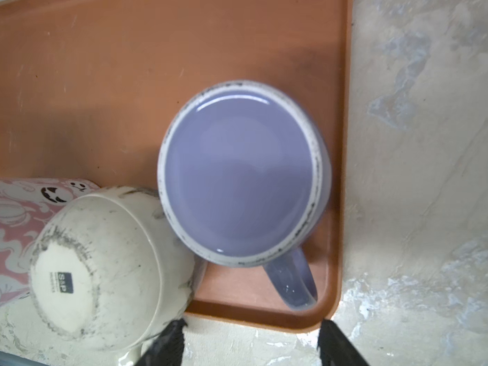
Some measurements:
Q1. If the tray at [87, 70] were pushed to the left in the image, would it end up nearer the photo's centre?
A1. no

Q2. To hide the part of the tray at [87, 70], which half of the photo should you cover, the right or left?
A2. left

